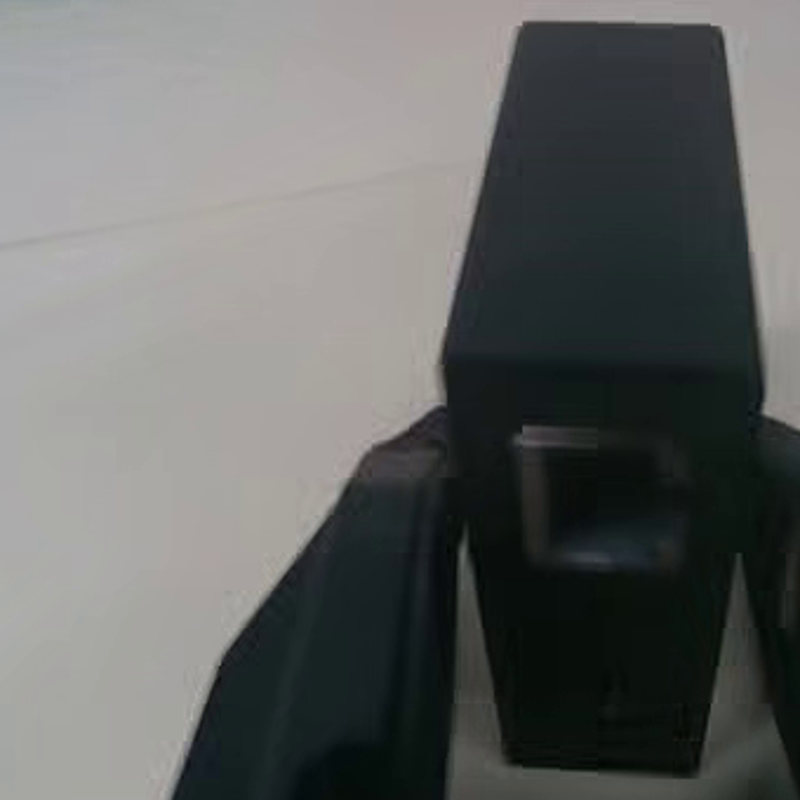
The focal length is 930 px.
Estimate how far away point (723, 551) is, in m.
0.080
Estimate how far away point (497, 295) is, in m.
0.078
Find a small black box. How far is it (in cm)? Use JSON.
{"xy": [603, 363], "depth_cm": 7.1}
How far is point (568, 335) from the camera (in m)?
0.074
